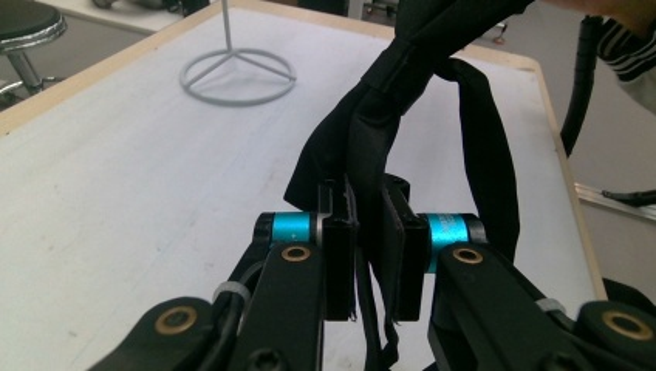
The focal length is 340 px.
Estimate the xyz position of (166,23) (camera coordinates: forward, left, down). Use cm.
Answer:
(193.5, 94.0, -93.8)

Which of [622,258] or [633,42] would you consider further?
[622,258]

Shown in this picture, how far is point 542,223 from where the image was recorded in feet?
0.943

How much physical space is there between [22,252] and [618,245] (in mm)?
1486

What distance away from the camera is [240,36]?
494mm

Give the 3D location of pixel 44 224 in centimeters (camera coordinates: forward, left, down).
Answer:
(24.1, 20.6, 2.9)

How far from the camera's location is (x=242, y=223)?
257mm

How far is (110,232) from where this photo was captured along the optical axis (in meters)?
0.242

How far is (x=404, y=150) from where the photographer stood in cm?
33.8

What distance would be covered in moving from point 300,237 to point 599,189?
5.323 feet

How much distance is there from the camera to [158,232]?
24.5cm

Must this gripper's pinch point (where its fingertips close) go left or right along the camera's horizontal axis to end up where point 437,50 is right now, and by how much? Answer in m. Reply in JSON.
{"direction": "right", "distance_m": 0.019}

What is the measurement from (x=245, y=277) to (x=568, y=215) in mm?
323

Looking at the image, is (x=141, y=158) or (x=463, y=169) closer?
(x=141, y=158)

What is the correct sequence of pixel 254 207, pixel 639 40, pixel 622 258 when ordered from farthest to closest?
1. pixel 622 258
2. pixel 639 40
3. pixel 254 207

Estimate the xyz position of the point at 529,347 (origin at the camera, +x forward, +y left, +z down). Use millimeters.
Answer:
(46, -28, 22)

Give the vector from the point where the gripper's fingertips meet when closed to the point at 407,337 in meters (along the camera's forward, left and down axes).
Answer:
(0.093, -0.040, 0.087)

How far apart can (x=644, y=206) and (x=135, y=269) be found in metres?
1.670

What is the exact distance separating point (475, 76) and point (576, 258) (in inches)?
9.68

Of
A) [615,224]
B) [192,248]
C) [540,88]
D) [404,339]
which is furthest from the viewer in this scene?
[615,224]

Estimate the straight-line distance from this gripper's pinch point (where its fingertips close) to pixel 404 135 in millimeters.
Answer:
260

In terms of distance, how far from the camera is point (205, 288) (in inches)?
8.61

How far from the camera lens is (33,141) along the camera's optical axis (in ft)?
0.986

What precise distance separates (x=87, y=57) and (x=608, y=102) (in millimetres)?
2746

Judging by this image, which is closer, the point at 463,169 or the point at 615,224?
the point at 463,169

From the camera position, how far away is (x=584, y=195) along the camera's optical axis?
1.272 m

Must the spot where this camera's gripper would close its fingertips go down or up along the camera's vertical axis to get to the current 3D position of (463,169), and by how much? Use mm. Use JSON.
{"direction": "up", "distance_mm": 23}
